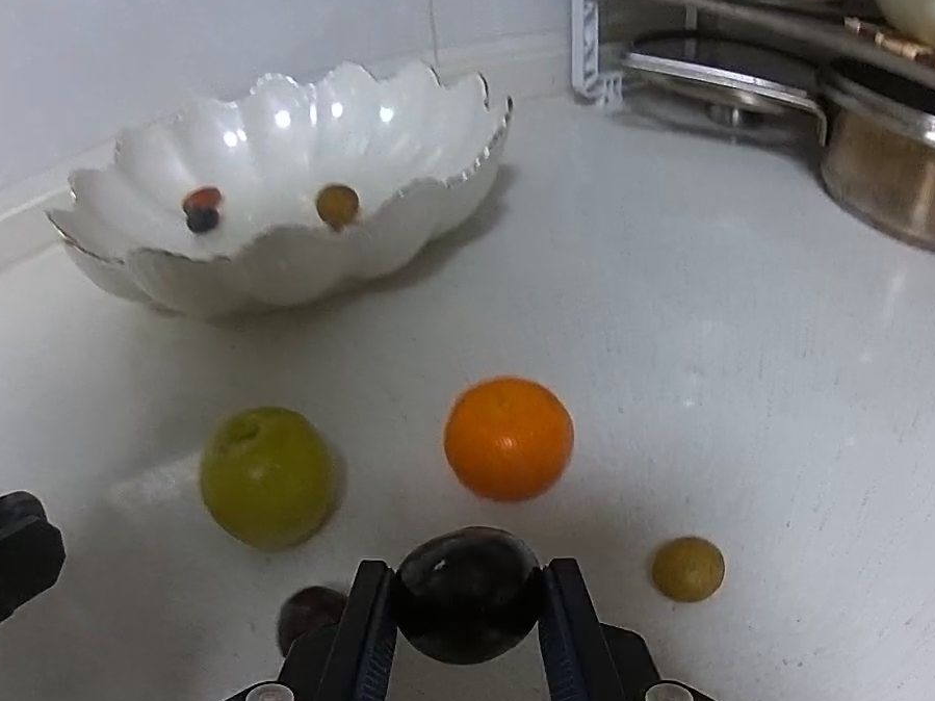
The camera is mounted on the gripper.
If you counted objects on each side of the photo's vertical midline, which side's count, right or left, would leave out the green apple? Right.
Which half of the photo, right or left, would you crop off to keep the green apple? Right.
